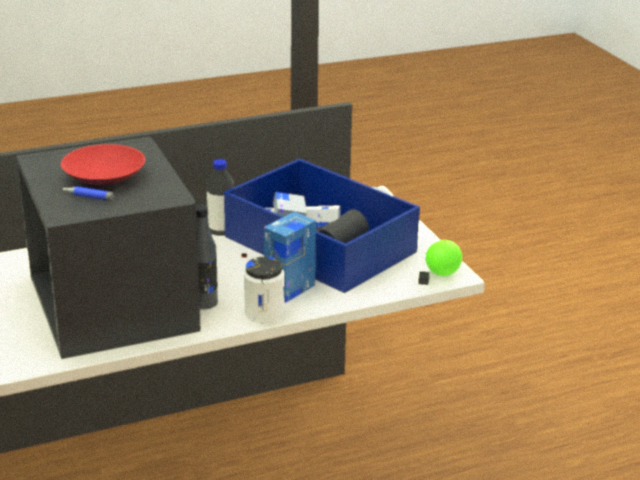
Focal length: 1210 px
Does the spot at pixel x=372, y=174 lie beyond 6.8 feet of the camera? Yep
What's the depth to the jar at x=264, y=290? Reply in plain English. Judging by eye, the jar at x=264, y=290 is 8.2 feet from the camera.
Find the real distance, not the image one, between the bottle at x=217, y=197 and the spot at pixel x=619, y=277. Reply in plain English. In the real scene, the bottle at x=217, y=197 and the spot at pixel x=619, y=277 are separated by 6.3 feet, point to point.
How far does the camera sit from the box at x=289, y=204? Reply in plain English. The box at x=289, y=204 lies at roughly 9.2 feet from the camera.
What is the depth value of the bottle at x=217, y=197? Reply in plain English. Looking through the camera, the bottle at x=217, y=197 is about 9.3 feet away.
Between the spot at pixel x=437, y=267 and the spot at pixel x=218, y=85, what's closest to the camera? Reply in plain English. Between the spot at pixel x=218, y=85 and the spot at pixel x=437, y=267, the nearer to the camera turns out to be the spot at pixel x=437, y=267.
How far is the spot at pixel x=33, y=192 from where the picture was taken? Reply in plain English. Looking through the camera, the spot at pixel x=33, y=192 is about 7.9 feet away.
Q: distance between the box at x=289, y=204 and the jar at x=264, y=290? Reply in plain English. Measured in 3D, the distance from the box at x=289, y=204 to the jar at x=264, y=290 is 1.2 feet.
